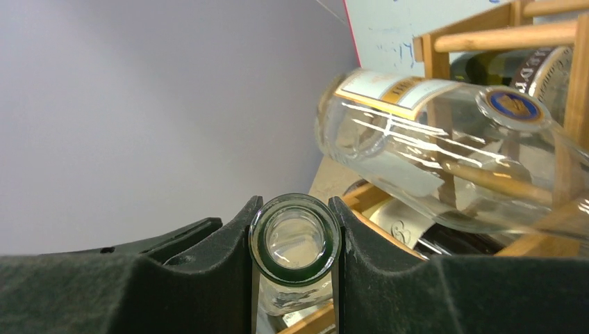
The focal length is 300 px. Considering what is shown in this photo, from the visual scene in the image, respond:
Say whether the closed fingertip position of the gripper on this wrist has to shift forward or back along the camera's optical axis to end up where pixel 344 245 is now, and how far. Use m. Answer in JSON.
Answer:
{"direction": "back", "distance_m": 0.051}

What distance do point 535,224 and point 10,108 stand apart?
700 millimetres

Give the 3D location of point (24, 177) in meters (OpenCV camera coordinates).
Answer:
(-0.473, 0.010, 0.511)

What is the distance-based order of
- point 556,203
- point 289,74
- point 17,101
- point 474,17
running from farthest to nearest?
point 289,74, point 17,101, point 474,17, point 556,203

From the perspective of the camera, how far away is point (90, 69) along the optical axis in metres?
0.535

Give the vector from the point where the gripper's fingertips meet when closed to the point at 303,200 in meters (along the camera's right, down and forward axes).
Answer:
(0.003, -0.004, -0.033)

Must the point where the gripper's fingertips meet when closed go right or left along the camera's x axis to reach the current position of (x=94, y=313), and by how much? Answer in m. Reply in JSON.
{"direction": "left", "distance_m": 0.020}

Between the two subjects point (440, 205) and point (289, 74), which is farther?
point (289, 74)

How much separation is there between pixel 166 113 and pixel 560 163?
0.614 m

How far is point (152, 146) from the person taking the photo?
596mm

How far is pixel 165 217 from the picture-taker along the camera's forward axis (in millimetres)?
624

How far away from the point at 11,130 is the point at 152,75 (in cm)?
24.2

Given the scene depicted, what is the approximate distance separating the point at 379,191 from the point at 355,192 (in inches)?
0.89

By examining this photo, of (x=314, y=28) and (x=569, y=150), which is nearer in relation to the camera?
(x=569, y=150)

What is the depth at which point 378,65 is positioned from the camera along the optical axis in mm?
563

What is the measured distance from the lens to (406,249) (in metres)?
0.208

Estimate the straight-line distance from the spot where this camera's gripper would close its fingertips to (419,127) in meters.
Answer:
0.087

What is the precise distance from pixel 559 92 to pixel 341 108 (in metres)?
0.141

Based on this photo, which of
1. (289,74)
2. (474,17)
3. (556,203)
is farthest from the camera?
(289,74)

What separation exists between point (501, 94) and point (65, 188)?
0.656m

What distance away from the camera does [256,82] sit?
0.681 m

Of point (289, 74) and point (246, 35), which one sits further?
point (289, 74)

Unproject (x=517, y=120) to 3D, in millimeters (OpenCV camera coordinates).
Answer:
(109, -26, 149)

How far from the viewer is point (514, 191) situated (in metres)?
0.148

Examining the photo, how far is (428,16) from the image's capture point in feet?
1.324

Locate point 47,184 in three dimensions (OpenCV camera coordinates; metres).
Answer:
(-0.446, 0.021, 0.526)

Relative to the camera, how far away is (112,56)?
54.7cm
